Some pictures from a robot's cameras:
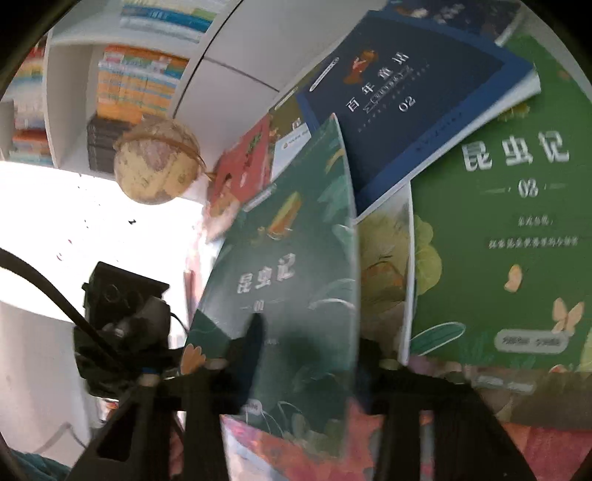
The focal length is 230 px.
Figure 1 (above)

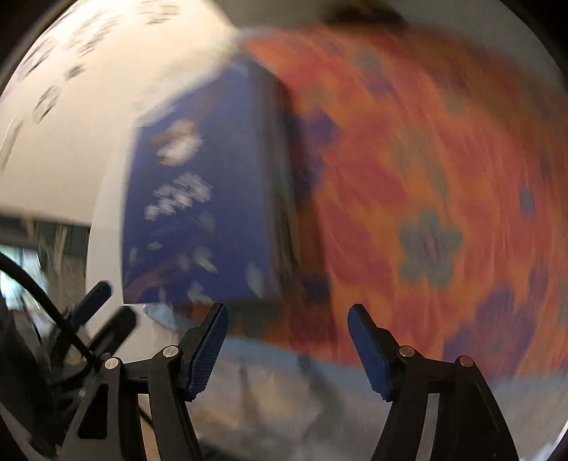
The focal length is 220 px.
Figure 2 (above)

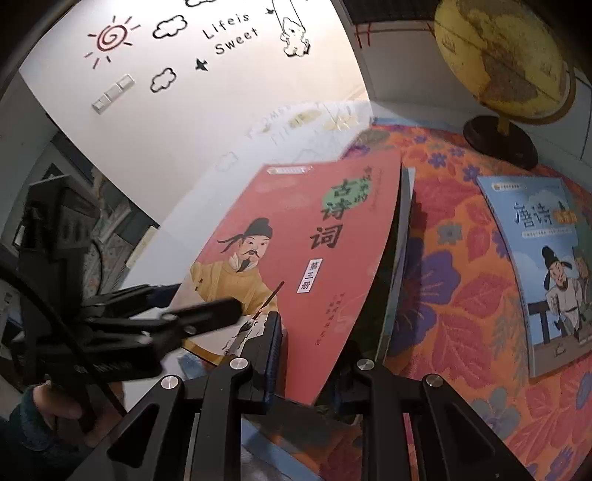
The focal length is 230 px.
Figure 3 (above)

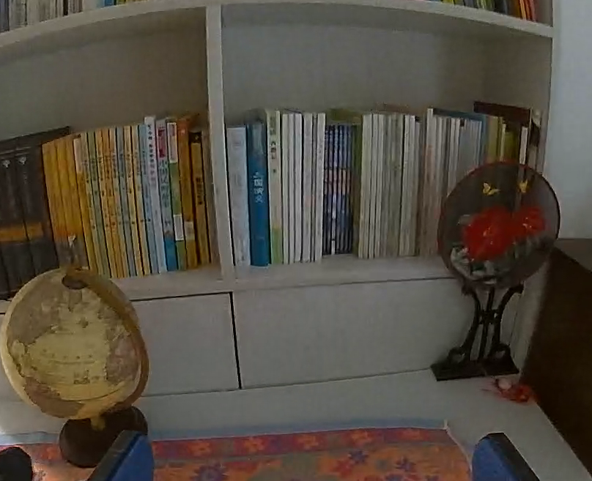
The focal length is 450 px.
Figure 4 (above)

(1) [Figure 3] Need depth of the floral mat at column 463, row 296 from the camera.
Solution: About 152 mm
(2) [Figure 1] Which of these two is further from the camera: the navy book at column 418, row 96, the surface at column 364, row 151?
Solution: The surface at column 364, row 151
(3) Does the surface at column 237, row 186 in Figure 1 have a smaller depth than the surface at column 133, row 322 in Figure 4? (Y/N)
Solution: Y
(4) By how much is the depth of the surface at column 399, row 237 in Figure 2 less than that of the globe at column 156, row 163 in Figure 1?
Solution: 162 mm
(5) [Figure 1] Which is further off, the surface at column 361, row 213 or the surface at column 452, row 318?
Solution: The surface at column 361, row 213
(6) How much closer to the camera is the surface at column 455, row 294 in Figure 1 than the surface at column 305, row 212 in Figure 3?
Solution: 101 mm
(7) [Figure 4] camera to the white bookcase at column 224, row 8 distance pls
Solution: About 536 mm
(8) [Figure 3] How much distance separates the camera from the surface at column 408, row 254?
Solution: About 192 mm
